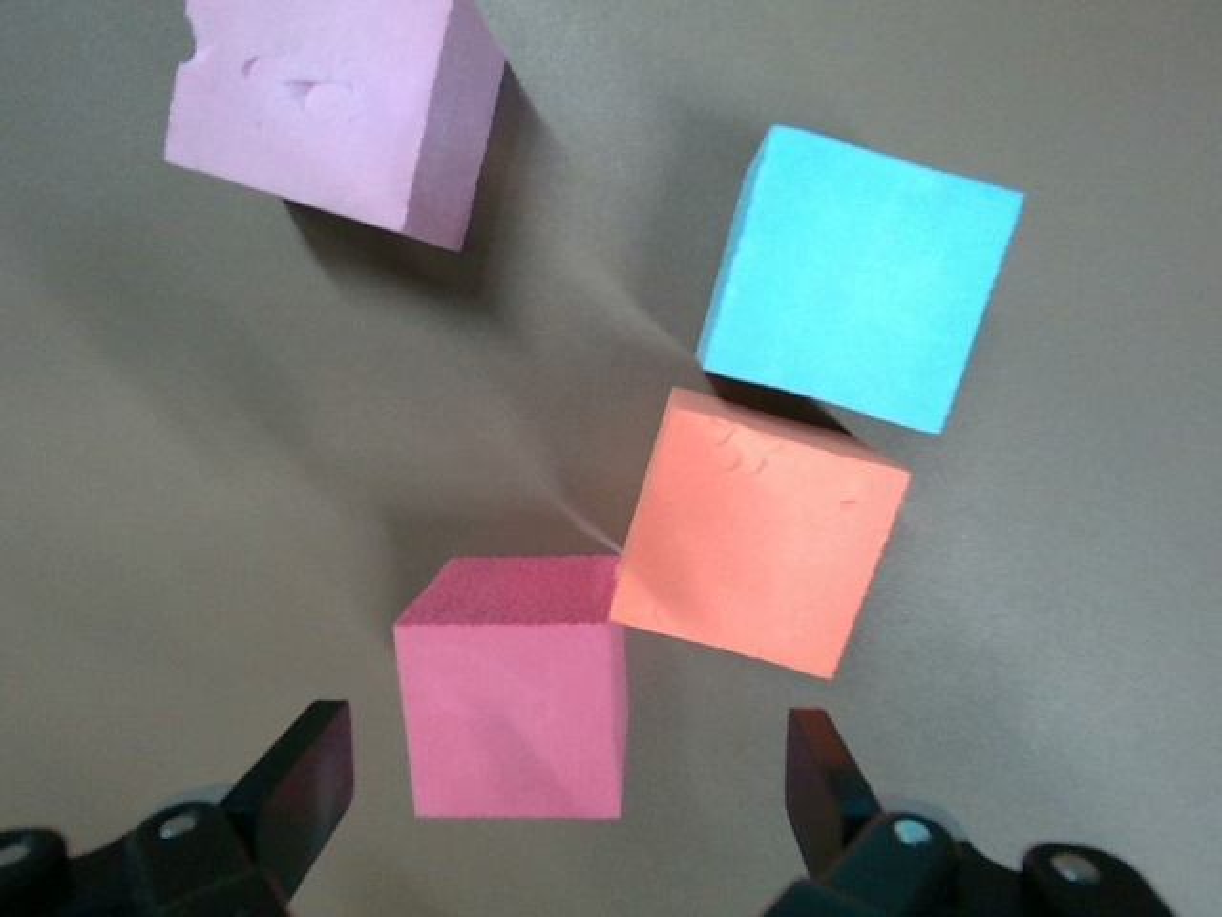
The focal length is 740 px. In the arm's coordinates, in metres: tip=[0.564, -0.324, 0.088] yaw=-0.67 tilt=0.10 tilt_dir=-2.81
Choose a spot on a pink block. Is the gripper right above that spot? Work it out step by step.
Pink block: at (506, 648)
Going straight down, the gripper lands at: (586, 674)
Error right in the picture ≈ -0.022 m
Error up in the picture ≈ 0.007 m
Picture right, in the arm's axes = (cos(yaw), sin(yaw)) = (cos(-0.67), sin(-0.67)) = (0.784, -0.621)
Picture up, in the arm's axes = (-sin(yaw), cos(yaw)) = (0.621, 0.784)
Move = error right × picture right + error up × picture up = -0.022 × (0.784, -0.621) + 0.007 × (0.621, 0.784) = (-0.013, 0.019) m
Target = tip + move = (0.564, -0.324) + (-0.013, 0.019) = (0.551, -0.305) m
Length of the move = √((-0.013)² + 0.019²) = 0.023 m
Lined up (within 0.02 m)? 0.023 ≥ 0.02, so no
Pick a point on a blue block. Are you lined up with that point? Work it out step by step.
Blue block: at (863, 256)
Going straight down, the gripper lands at: (586, 674)
Error right in the picture ≈ 0.069 m
Error up in the picture ≈ 0.107 m
Picture right, in the arm's axes = (cos(yaw), sin(yaw)) = (cos(-0.67), sin(-0.67)) = (0.784, -0.621)
Picture up, in the arm's axes = (-sin(yaw), cos(yaw)) = (0.621, 0.784)
Move = error right × picture right + error up × picture up = 0.069 × (0.784, -0.621) + 0.107 × (0.621, 0.784) = (0.121, 0.041) m
Target = tip + move = (0.564, -0.324) + (0.121, 0.041) = (0.685, -0.283) m
Length of the move = √(0.121² + 0.041²) = 0.128 m
Lined up (within 0.02 m)? 0.128 ≥ 0.02, so no
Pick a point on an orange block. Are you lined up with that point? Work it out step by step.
Orange block: at (766, 514)
Going straight down, the gripper lands at: (586, 674)
Error right in the picture ≈ 0.046 m
Error up in the picture ≈ 0.044 m
Picture right, in the arm's axes = (cos(yaw), sin(yaw)) = (cos(-0.67), sin(-0.67)) = (0.784, -0.621)
Picture up, in the arm's axes = (-sin(yaw), cos(yaw)) = (0.621, 0.784)
Move = error right × picture right + error up × picture up = 0.046 × (0.784, -0.621) + 0.044 × (0.621, 0.784) = (0.063, 0.006) m
Target = tip + move = (0.564, -0.324) + (0.063, 0.006) = (0.627, -0.318) m
Length of the move = √(0.063² + 0.006²) = 0.063 m
Lined up (within 0.02 m)? 0.063 ≥ 0.02, so no
